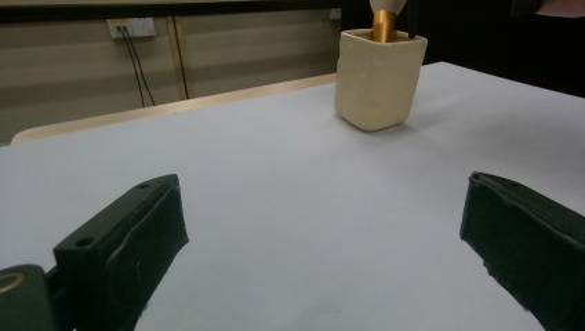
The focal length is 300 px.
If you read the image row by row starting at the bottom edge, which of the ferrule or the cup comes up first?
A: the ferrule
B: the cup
B

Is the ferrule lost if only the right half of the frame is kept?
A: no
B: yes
A

